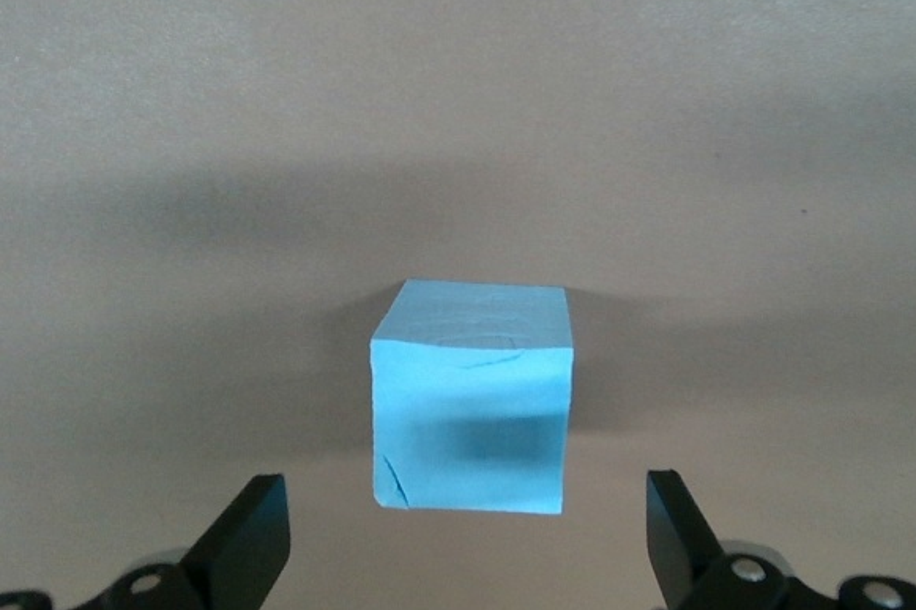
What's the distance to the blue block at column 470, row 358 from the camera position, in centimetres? Roughly 17.8cm.
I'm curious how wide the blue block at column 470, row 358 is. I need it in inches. Just about 2.3in.
